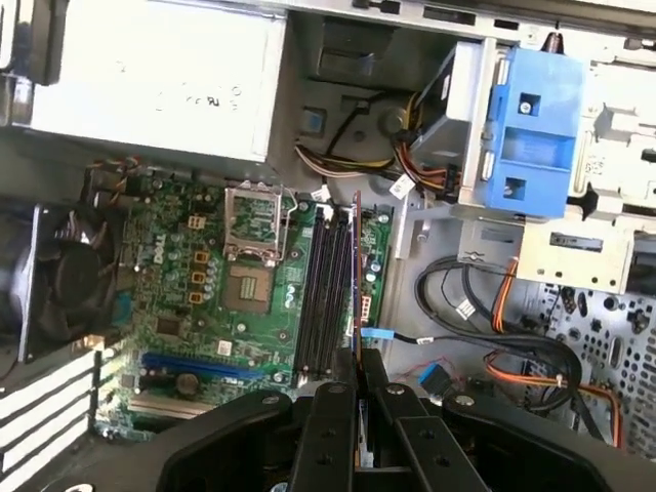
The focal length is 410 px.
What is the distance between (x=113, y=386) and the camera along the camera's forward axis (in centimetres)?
36.9

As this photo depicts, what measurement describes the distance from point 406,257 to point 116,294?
24.5cm

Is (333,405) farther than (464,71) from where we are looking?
No

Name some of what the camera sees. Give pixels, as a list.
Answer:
- ram (356, 265)

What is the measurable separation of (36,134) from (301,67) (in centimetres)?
18.3

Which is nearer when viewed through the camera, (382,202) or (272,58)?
(272,58)

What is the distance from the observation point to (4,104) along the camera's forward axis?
0.680ft

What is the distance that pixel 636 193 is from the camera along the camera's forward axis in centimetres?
21.5

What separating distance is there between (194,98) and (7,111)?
9.7 cm

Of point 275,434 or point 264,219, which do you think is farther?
point 264,219

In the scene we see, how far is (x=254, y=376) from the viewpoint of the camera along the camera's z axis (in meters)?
0.368

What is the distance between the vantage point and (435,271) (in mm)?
370

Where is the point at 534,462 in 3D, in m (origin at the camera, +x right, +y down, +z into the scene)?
(0.046, 0.047, 0.089)

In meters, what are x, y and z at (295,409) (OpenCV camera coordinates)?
(-0.009, 0.043, 0.110)

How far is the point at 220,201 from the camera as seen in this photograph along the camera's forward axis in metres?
0.358

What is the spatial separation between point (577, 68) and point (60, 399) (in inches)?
16.49

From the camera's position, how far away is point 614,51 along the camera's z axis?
0.207 meters

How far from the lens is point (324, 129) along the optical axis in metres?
0.363
